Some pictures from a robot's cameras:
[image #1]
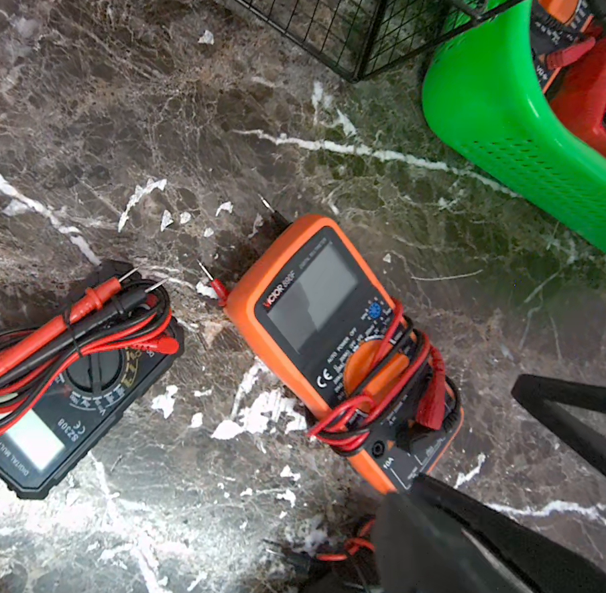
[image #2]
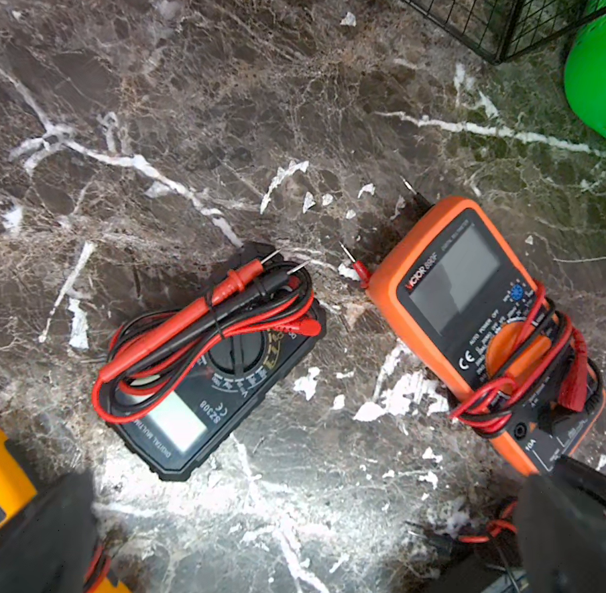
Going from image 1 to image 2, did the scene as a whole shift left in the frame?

no

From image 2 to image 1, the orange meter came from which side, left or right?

right

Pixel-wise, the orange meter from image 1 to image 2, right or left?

right

